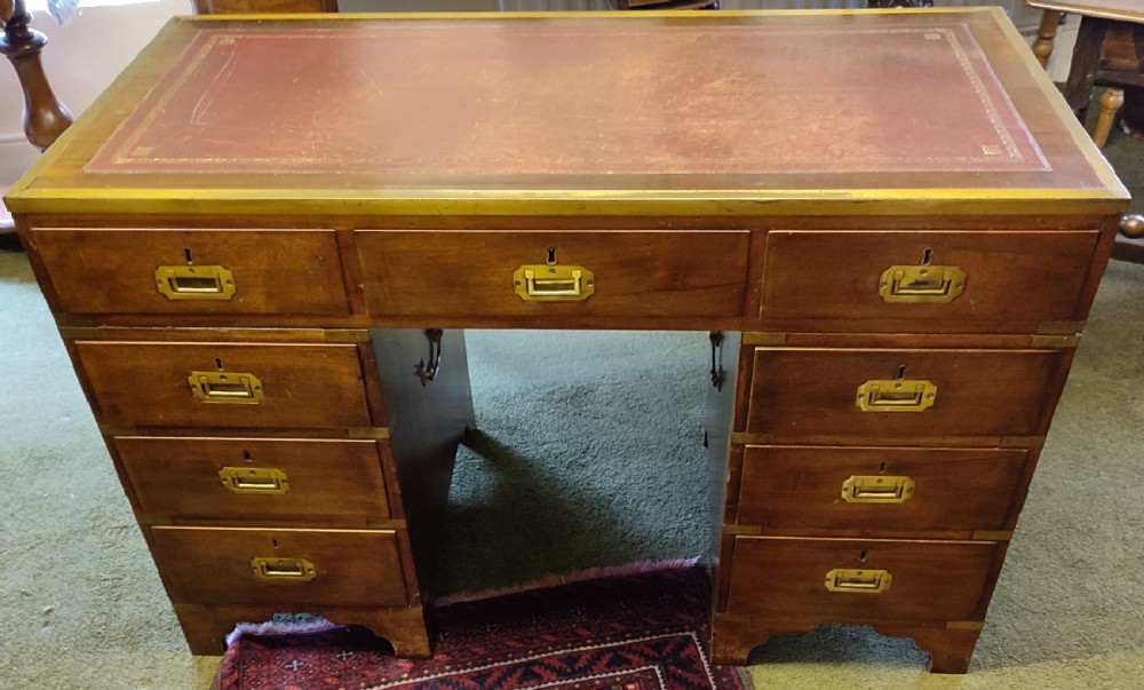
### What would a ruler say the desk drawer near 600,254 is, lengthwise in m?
0.42

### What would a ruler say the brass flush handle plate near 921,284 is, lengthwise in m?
0.09

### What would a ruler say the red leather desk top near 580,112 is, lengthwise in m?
1.18

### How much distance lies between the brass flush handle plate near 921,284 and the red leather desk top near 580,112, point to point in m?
0.44

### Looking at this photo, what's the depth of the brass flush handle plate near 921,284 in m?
1.67

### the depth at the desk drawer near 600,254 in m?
1.67

